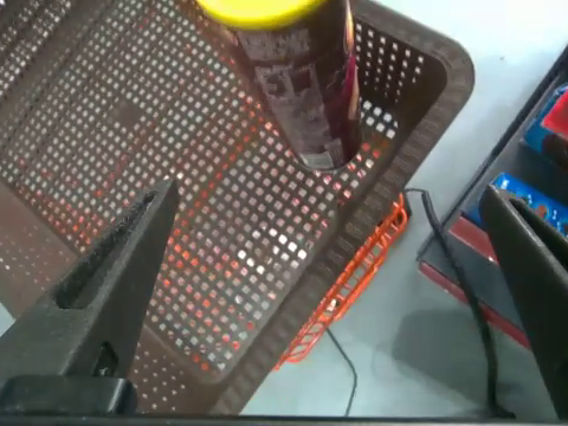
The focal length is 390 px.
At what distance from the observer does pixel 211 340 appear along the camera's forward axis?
362 millimetres

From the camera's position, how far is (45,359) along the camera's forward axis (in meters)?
0.069

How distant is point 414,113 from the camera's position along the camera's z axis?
0.332 meters

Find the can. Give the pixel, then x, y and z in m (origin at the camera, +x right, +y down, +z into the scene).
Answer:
(304,83), at (0.011, -0.070, 0.209)

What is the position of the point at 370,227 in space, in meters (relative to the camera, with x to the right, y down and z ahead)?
(0.062, 0.010, 0.271)

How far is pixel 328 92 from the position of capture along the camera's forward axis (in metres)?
0.226

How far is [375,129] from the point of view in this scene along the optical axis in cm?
35.8

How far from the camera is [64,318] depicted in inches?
3.02

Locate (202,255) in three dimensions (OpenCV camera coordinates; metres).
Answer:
(-0.078, 0.041, 0.377)

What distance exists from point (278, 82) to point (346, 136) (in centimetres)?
10.5

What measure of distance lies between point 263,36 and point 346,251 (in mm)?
156

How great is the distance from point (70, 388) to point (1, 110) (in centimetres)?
49.3

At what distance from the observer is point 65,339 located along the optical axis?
73mm

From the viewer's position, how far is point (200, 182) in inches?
15.13

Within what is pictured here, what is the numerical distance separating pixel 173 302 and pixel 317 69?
0.269m
